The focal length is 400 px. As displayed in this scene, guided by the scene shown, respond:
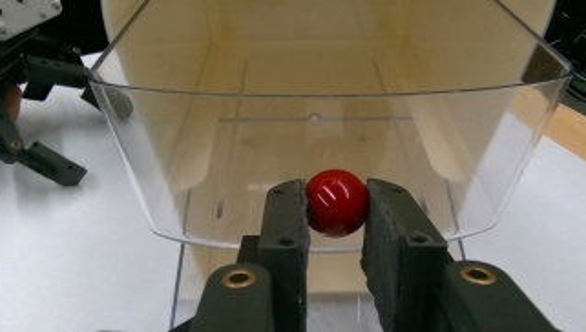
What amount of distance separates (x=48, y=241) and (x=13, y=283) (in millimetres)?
33

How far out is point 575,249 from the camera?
0.261 m

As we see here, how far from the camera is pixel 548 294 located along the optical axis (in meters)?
0.236

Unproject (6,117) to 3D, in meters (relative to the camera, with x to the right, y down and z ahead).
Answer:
(-0.201, -0.034, 0.282)

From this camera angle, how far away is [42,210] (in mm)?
291

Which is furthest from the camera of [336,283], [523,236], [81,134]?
[81,134]

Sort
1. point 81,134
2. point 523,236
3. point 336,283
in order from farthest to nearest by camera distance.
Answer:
point 81,134, point 523,236, point 336,283

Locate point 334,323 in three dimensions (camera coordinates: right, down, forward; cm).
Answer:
(2.4, 9.1, 22.4)

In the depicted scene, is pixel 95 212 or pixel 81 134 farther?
pixel 81 134

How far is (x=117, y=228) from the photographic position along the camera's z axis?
0.912 feet

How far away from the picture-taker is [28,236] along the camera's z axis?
27.3cm

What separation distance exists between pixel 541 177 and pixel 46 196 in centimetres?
38.6

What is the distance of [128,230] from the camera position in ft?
0.908

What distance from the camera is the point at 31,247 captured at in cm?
26.6

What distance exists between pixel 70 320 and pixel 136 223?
7.5 centimetres

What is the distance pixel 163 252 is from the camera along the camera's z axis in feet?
0.862

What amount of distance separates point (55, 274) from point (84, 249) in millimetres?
23

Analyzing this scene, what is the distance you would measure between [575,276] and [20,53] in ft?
1.381

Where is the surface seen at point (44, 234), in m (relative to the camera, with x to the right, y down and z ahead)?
(-0.172, 0.048, 0.275)

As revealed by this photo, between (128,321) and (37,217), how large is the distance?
0.392ft

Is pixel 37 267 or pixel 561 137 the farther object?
pixel 561 137

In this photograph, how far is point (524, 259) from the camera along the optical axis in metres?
0.255
